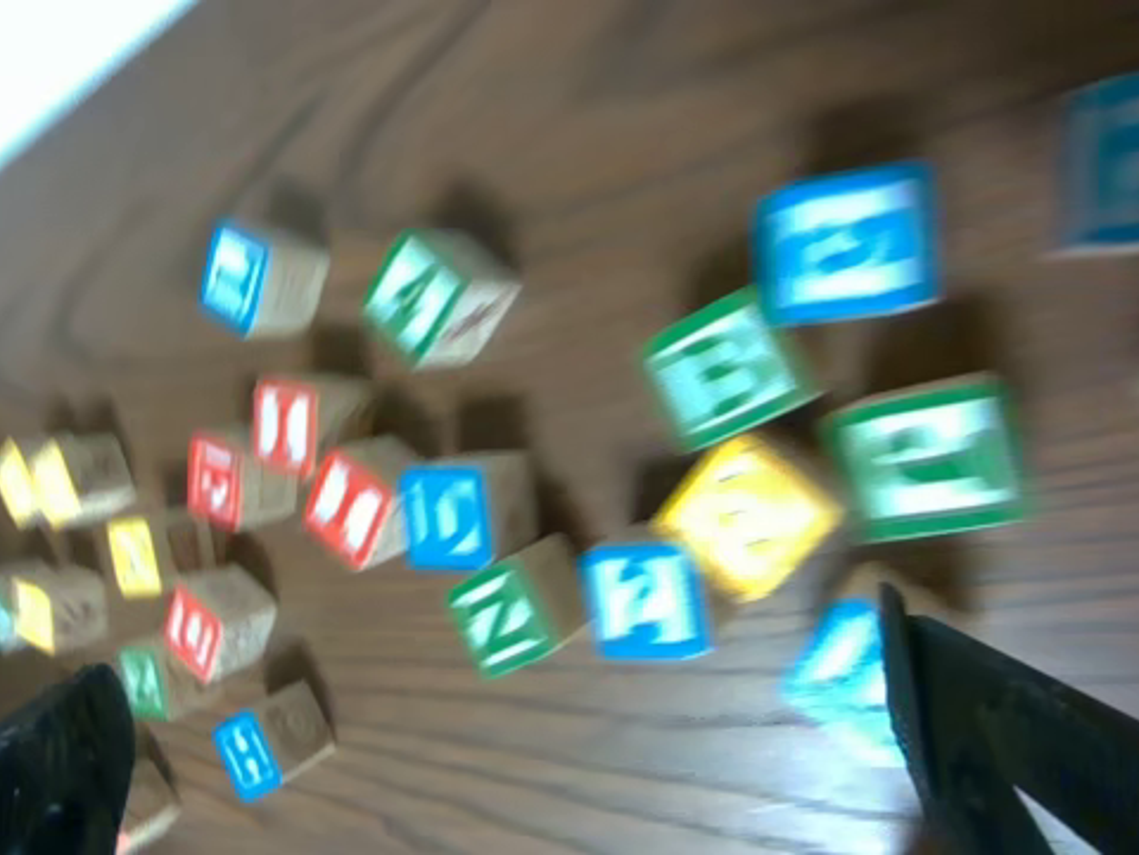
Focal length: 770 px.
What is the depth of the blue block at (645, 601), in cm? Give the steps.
Physical span: about 3.1 cm
Edge pixels: (590, 607), (703, 596)
Span in pixels = sqrt((703 - 590)^2 + (607 - 596)^2) = 114 px
Distance from the camera = focal length * physical span / span in pixels = 770 * 3.1 / 114 = 20.9 cm
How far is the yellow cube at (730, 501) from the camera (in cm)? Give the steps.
Physical span: about 3.2 cm
Edge pixels: (695, 467), (796, 564)
Span in pixels = sqrt((796 - 695)^2 + (564 - 467)^2) = 140 px
Distance from the camera = focal length * physical span / span in pixels = 770 * 3.2 / 140 = 17.6 cm
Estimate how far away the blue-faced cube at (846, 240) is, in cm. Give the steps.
Physical span: about 3.1 cm
Edge pixels: (838, 173), (856, 317)
Span in pixels = sqrt((856 - 838)^2 + (317 - 173)^2) = 145 px
Distance from the camera = focal length * physical span / span in pixels = 770 * 3.1 / 145 = 16.5 cm
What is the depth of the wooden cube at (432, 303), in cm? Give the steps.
Physical span: about 4.2 cm
Edge pixels: (397, 347), (479, 245)
Span in pixels = sqrt((479 - 397)^2 + (347 - 245)^2) = 131 px
Distance from the camera = focal length * physical span / span in pixels = 770 * 4.2 / 131 = 24.7 cm
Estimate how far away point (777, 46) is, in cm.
19.6
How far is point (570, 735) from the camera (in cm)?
25.4
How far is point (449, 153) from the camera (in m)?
0.253
